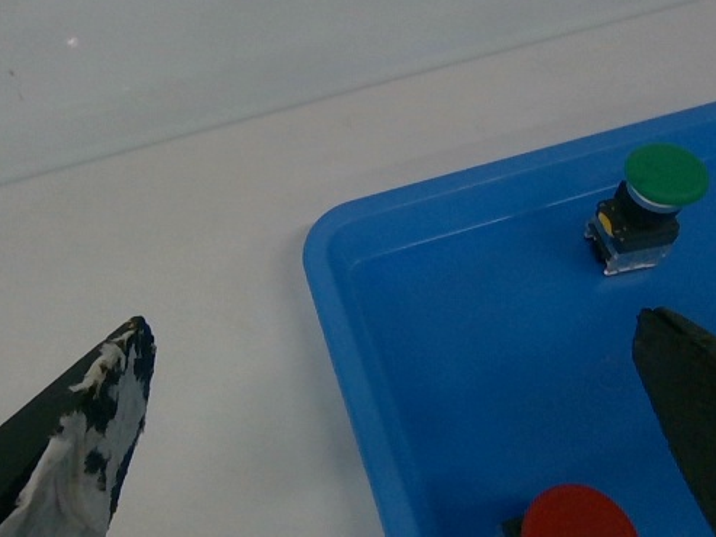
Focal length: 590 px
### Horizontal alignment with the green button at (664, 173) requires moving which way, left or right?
My answer: right.

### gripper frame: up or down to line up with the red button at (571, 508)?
To aim directly at the red button at (571, 508), the end effector must shift, in its own frame, down.

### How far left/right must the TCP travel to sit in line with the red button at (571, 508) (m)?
Approximately 0.07 m to the right.

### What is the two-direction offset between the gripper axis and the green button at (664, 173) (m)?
Go 0.15 m to the right and 0.06 m down.

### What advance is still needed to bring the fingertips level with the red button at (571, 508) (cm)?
That'd be 5 cm.

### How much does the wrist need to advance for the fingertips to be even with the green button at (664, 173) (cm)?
18 cm ahead.

